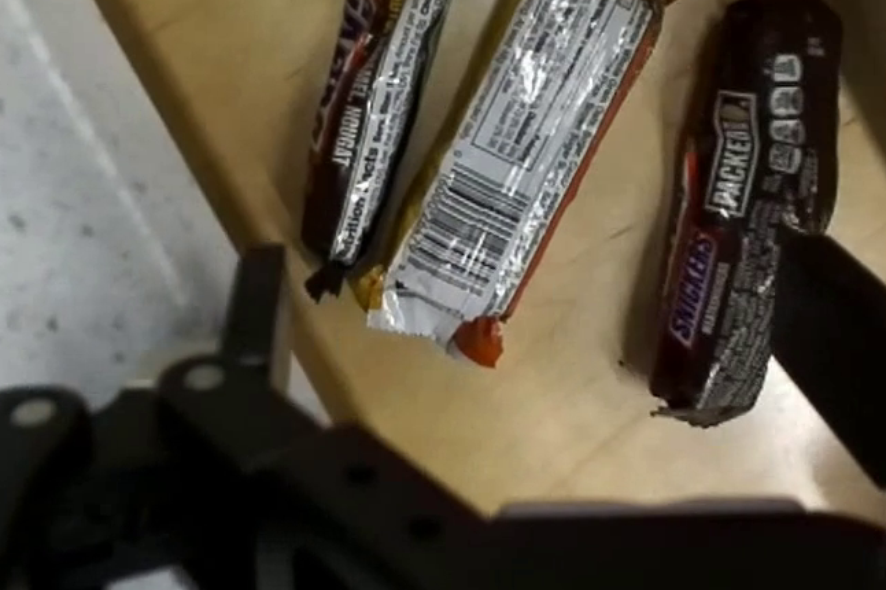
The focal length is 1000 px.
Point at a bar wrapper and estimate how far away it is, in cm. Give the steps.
Location: (576, 18)
Endpoints: (452, 120), (579, 178)
Span in pixels = sqrt((579 - 452)**2 + (178 - 120)**2) = 140 px
True span ~ 3.6 cm
Distance = focal length * true span / span in pixels = 1000 * 3.6 / 140 = 25.7 cm
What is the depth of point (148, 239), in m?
0.153
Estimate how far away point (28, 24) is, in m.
0.151
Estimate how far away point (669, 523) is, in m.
0.091
